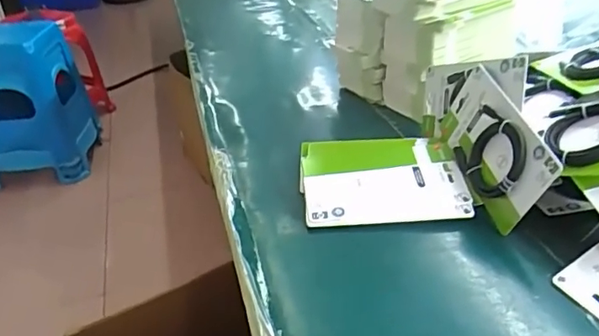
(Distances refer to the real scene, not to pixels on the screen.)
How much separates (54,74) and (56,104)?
0.422 ft

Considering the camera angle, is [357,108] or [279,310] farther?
[357,108]

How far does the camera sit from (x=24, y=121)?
6.294ft

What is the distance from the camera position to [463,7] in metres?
0.71

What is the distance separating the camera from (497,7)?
0.77m

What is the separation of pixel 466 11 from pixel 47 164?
5.703 feet

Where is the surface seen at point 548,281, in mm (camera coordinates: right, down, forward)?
(232, 106, 505)

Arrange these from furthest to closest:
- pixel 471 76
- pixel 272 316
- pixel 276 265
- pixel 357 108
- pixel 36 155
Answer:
pixel 36 155 → pixel 357 108 → pixel 471 76 → pixel 276 265 → pixel 272 316

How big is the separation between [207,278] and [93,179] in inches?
57.58

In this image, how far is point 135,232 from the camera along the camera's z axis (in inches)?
82.02

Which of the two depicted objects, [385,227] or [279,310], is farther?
[385,227]

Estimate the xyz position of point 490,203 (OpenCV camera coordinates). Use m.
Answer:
(0.205, 0.038, 0.584)

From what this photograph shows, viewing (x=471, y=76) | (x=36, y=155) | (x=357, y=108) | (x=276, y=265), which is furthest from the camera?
(x=36, y=155)

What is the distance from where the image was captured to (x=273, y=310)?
49.8cm

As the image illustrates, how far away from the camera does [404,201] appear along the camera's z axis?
0.61 meters

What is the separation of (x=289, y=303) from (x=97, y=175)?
1.87 metres

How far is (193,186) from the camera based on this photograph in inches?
79.99

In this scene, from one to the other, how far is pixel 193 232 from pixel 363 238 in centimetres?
150.6

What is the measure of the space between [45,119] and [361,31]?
1468 mm

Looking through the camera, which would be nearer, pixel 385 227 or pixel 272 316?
pixel 272 316

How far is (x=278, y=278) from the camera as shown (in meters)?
0.54

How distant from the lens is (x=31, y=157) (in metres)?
1.99

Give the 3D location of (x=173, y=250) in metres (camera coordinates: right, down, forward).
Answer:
(-0.471, 0.310, 2.036)
